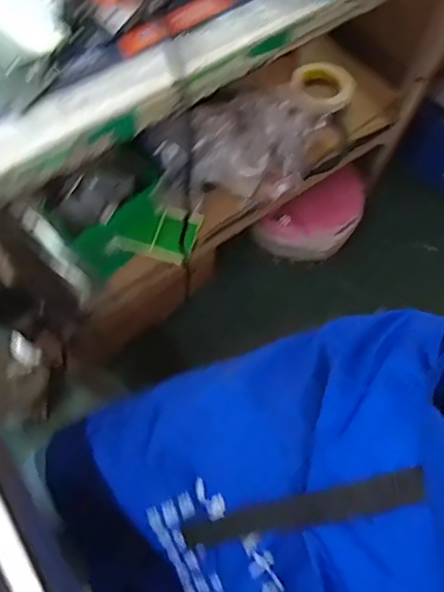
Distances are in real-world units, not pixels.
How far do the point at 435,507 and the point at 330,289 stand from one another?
2.844 ft

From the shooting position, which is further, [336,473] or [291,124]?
[291,124]

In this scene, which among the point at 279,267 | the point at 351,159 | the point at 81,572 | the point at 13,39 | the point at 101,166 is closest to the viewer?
the point at 13,39

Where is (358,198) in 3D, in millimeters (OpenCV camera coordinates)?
(270, -194, 1014)

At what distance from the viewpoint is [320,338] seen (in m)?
0.539

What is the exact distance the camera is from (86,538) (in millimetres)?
541

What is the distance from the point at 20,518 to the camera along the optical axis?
0.397 m

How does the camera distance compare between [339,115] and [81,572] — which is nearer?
[81,572]

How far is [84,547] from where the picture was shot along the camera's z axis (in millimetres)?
542

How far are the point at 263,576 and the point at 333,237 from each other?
0.734 meters

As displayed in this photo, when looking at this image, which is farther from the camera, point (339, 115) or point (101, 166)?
point (339, 115)

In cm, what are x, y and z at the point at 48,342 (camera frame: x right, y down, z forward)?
(-24.4, 6.3, 75.1)

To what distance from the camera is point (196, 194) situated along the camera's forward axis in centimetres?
85.1

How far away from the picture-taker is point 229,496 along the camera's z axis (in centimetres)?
50.1

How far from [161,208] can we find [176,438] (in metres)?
0.419

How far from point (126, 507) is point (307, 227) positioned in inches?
26.62

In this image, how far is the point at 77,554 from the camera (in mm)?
539

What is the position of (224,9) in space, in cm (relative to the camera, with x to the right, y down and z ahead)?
(0.3, -29.8, 51.4)

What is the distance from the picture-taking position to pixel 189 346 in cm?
116.3

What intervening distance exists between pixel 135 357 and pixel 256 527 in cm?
67.4

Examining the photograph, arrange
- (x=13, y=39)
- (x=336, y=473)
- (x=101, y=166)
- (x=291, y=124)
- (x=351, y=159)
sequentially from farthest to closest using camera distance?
(x=351, y=159) > (x=291, y=124) > (x=101, y=166) > (x=13, y=39) > (x=336, y=473)

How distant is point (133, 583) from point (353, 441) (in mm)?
259

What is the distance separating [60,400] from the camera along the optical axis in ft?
3.681
